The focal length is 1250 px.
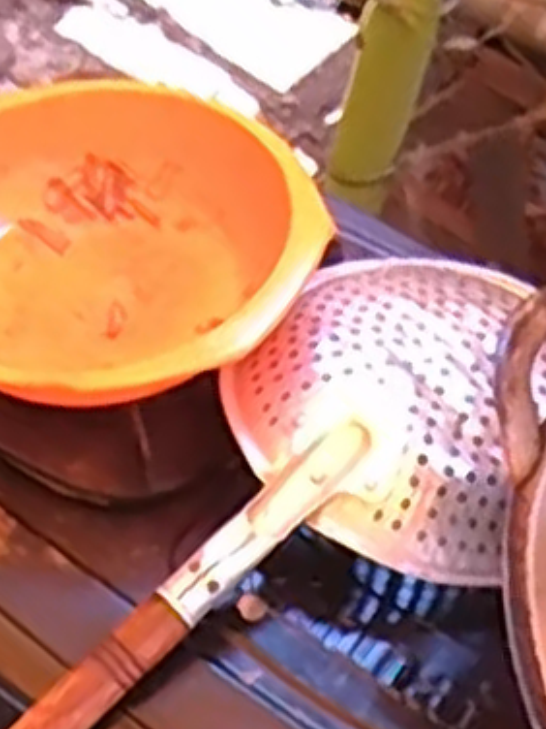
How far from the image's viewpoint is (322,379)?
55.7 cm

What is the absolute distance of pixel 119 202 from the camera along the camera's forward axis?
0.649 metres

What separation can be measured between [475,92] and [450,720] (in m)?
0.862

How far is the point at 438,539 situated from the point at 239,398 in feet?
0.365

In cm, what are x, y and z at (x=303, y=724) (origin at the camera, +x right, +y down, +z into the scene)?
(1.3, 15.0, 51.1)

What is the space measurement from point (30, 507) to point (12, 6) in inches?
45.67

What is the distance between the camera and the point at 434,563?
1.763 feet

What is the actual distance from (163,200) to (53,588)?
0.214 meters

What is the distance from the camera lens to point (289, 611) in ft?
1.799

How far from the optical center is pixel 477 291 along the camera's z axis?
614mm

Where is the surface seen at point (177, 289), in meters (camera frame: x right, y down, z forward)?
(-0.047, -0.035, 0.613)

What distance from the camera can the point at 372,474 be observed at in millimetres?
536

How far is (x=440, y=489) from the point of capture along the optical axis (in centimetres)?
53.6

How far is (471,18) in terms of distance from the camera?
1.187 meters

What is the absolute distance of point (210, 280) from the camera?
616mm

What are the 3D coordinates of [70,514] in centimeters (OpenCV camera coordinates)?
(-9.4, 7.0, 57.2)

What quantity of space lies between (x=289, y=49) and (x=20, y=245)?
3.714 ft
